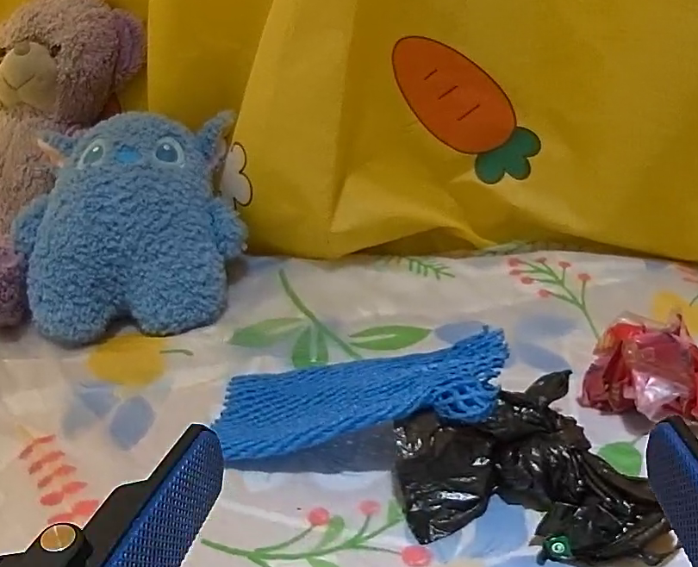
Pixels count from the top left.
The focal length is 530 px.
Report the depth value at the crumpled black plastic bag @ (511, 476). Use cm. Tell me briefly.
Roughly 23.7 cm.
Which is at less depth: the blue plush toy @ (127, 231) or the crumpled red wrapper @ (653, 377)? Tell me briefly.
The closer one is the crumpled red wrapper.
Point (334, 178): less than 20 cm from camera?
No
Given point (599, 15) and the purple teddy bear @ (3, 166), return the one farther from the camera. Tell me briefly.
It would be the purple teddy bear @ (3, 166).
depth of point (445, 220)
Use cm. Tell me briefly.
I'd estimate 47.9 cm.
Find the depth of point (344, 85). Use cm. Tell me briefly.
Approximately 36.0 cm.
